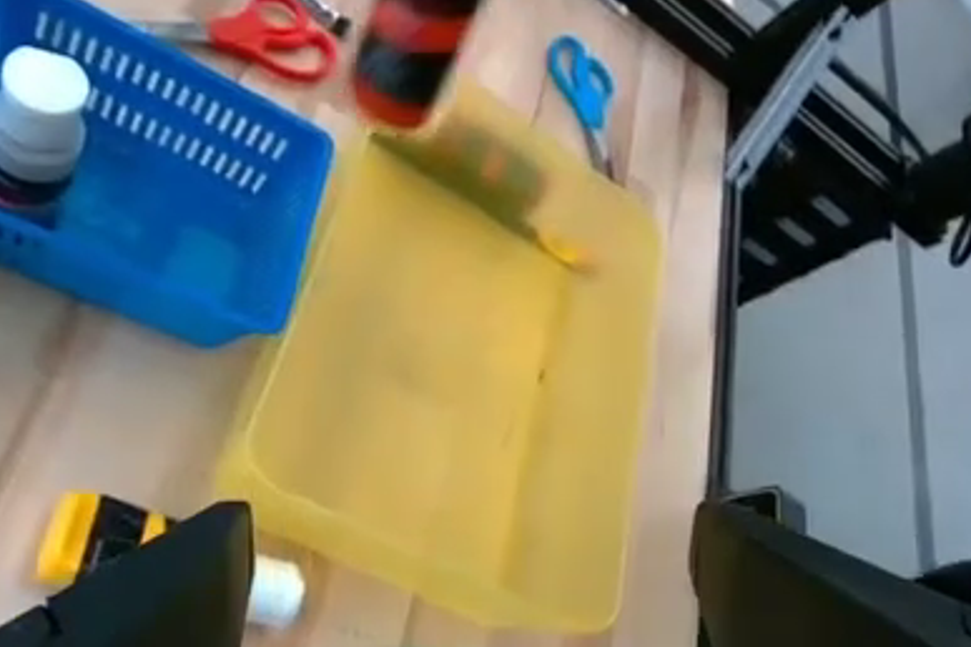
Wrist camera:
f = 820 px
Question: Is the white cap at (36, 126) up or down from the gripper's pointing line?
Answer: up

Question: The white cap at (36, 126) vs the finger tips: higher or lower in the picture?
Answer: higher

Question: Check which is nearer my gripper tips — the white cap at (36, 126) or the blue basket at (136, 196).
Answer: white cap

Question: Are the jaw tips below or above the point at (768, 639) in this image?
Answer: above

